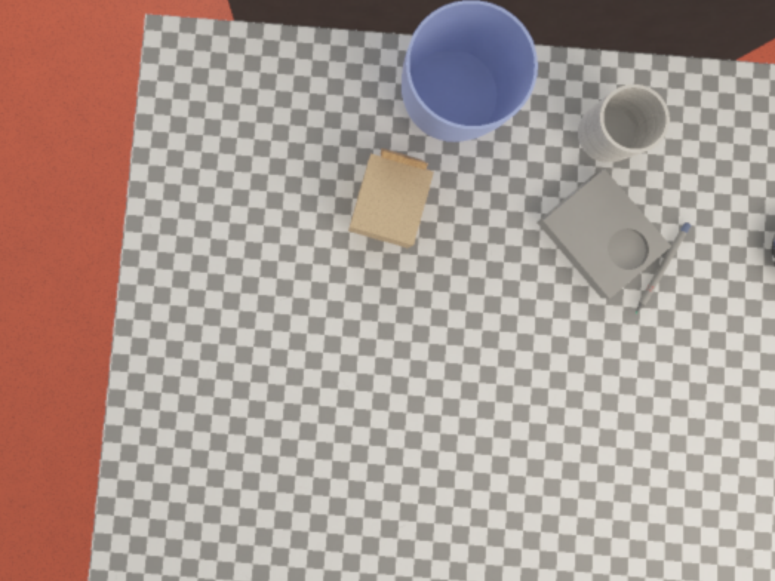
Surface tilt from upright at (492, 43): 7 deg
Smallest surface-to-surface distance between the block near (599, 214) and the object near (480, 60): 116 millimetres
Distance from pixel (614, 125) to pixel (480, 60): 173 millimetres
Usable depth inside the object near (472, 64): 111 millimetres
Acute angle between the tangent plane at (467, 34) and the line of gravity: 8 deg
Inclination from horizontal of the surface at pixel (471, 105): 0 deg
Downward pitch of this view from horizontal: 84 deg
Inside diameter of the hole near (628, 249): 46 millimetres
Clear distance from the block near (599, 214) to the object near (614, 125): 12 millimetres
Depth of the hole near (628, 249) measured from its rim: 8 millimetres
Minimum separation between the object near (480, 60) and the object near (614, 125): 84 millimetres
